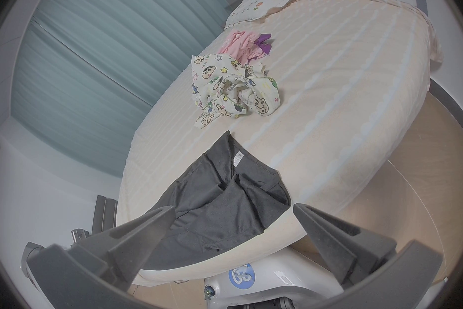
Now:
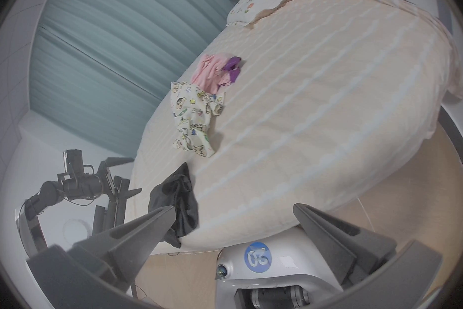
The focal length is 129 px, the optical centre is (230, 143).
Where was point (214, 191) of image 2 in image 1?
[303, 142]
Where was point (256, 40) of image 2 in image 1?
[276, 27]
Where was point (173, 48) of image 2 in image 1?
[168, 51]
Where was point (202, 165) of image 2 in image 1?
[262, 125]
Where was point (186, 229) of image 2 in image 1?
[266, 219]
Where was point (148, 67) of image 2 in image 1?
[140, 71]
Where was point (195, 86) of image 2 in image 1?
[227, 54]
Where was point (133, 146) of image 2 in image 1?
[119, 162]
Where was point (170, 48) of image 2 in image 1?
[166, 51]
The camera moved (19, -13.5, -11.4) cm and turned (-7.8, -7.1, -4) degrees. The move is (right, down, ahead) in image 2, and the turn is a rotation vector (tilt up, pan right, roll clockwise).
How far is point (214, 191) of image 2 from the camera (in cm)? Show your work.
Match in image 1: (303, 142)
Lens distortion: too large to triangulate
Depth by eye ≈ 30.0 cm
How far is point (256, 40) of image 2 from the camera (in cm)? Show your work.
Match in image 1: (276, 27)
Lens distortion: too large to triangulate
Depth by eye ≈ 45.9 cm
